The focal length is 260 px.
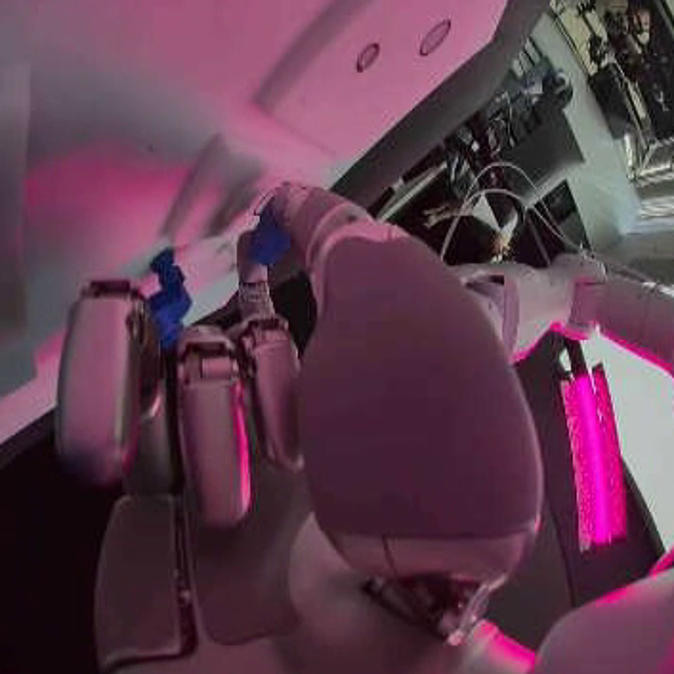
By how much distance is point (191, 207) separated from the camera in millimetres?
91

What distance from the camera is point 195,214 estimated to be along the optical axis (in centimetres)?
9.8

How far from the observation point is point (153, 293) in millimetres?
136

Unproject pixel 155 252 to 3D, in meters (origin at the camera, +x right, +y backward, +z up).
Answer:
(-0.093, -0.108, 0.033)

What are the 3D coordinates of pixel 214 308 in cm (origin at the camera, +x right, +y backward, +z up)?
(-15.4, -30.0, 2.7)

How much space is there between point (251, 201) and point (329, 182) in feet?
0.326

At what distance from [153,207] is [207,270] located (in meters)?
0.104

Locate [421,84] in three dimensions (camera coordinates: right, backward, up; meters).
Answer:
(0.065, -0.144, 0.143)

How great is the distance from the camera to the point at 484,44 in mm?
146

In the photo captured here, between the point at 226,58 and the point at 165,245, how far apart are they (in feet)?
0.281

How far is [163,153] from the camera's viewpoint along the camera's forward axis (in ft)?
0.212

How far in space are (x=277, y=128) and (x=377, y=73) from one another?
54mm

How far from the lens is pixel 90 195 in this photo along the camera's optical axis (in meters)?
0.051

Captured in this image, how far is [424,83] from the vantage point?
0.145 meters

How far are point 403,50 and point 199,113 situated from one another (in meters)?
0.098

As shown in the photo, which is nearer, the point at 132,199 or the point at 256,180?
the point at 132,199

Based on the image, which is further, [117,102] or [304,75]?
[304,75]

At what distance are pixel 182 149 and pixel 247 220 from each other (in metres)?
0.075

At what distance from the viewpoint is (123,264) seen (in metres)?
0.092

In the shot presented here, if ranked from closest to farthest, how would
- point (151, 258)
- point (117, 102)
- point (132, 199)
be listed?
1. point (117, 102)
2. point (132, 199)
3. point (151, 258)

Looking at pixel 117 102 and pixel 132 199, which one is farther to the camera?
pixel 132 199

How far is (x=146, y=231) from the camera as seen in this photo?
0.089 m

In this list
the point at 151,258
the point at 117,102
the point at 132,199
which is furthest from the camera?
the point at 151,258
